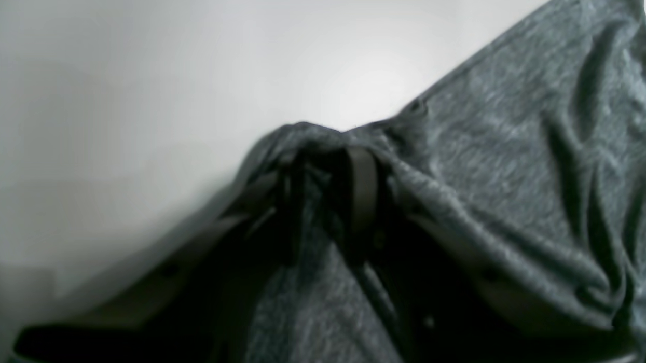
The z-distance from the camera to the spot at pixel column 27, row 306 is 3 in.
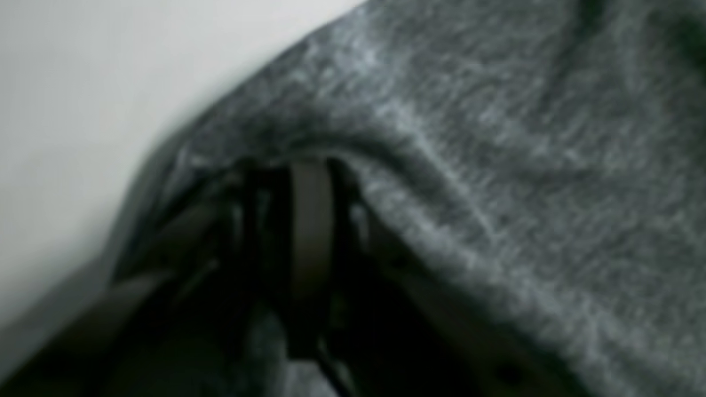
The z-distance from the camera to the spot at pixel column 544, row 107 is 5 in.
